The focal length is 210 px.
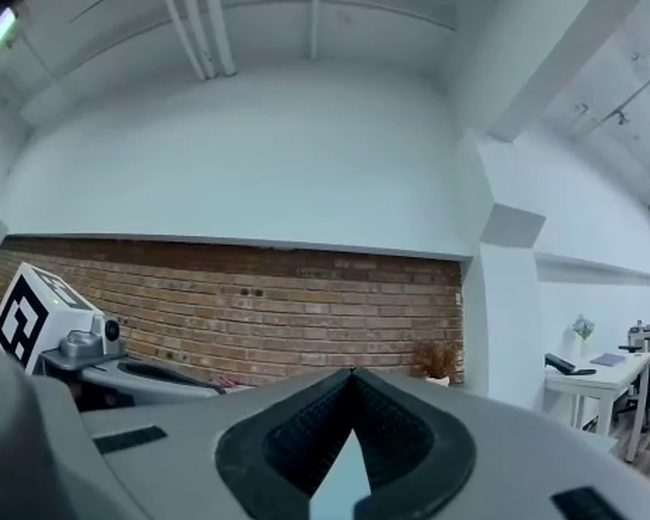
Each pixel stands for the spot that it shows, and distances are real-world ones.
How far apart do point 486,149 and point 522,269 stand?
688mm

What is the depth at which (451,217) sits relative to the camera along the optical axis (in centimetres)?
99.5

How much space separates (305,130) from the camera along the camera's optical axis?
1127mm

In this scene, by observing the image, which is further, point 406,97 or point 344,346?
point 406,97

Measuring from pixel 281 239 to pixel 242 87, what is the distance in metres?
1.25

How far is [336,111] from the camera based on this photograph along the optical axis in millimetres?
1181

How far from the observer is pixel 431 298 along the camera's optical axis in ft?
3.31

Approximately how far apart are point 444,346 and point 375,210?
0.78m

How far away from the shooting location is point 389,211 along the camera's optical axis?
0.99 metres

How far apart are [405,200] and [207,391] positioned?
1.09 m

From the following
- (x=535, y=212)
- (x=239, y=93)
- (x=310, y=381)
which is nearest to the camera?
(x=310, y=381)

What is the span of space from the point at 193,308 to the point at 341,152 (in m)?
1.12

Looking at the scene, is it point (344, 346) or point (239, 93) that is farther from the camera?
point (239, 93)

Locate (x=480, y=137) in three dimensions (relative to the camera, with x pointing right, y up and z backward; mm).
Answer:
(863, 716, -916)

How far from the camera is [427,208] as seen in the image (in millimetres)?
1003

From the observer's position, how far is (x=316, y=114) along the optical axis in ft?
3.84

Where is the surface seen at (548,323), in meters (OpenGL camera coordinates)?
(1.485, -0.432, -0.931)

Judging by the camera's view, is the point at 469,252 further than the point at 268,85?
No

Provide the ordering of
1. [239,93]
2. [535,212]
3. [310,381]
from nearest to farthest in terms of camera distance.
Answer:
[310,381] < [535,212] < [239,93]

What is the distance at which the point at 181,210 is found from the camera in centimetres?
98.3

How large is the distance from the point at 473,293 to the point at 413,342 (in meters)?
0.41

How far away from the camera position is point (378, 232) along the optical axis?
3.147ft

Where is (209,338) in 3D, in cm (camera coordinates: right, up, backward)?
(-56.6, -37.2, -95.0)
